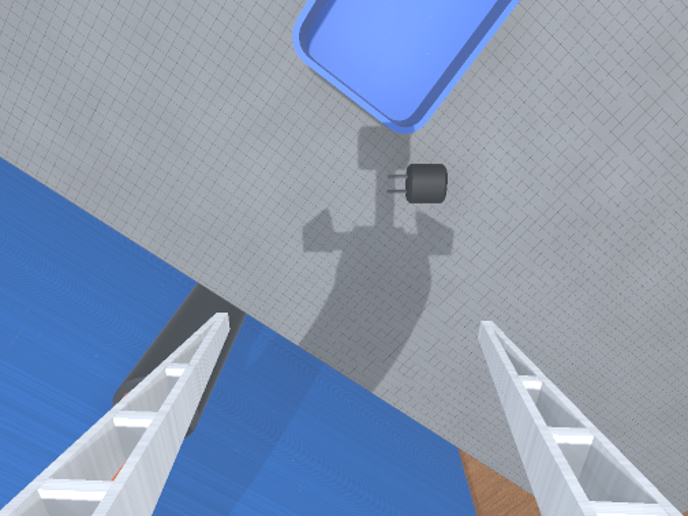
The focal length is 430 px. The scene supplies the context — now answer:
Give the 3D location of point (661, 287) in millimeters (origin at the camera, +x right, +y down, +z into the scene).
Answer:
(298, 27, 400)

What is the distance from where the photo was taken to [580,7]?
31.3cm

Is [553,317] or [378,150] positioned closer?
[378,150]

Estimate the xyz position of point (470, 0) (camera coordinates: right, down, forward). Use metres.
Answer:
(0.091, -0.187, 0.310)

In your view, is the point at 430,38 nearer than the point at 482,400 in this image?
Yes

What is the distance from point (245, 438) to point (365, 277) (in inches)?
12.71

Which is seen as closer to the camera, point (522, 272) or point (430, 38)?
point (430, 38)

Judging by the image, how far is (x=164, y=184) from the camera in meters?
0.37

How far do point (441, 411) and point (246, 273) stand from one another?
10.12 inches

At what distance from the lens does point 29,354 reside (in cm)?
47.6

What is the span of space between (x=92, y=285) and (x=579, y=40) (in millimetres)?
641

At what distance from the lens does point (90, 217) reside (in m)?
0.72

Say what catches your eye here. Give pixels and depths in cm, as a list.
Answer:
- charger (423,183): 33.9 cm

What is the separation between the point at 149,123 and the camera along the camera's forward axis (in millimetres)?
352

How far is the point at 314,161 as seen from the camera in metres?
0.36

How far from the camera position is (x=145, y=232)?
0.39 m

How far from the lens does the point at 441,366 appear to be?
1.446ft

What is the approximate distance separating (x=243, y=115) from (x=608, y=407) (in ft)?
1.54
